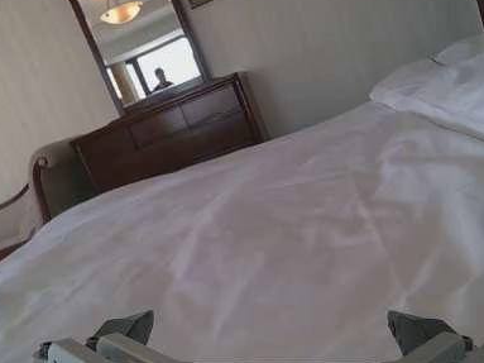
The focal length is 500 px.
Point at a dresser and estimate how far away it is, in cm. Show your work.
Location: (210, 120)
Endpoints: (83, 162), (253, 105)
Size in pixels = √((253 - 83)² + (162 - 105)²) = 179 px
Real size ≈ 115.7 cm
Distance from the camera = focal length · real size / size in pixels = 500 · 115.7 / 179 = 323.2 cm
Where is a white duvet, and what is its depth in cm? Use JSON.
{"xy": [274, 251], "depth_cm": 56.7}
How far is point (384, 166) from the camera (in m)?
0.704
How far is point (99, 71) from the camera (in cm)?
344.3
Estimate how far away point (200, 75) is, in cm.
338.7
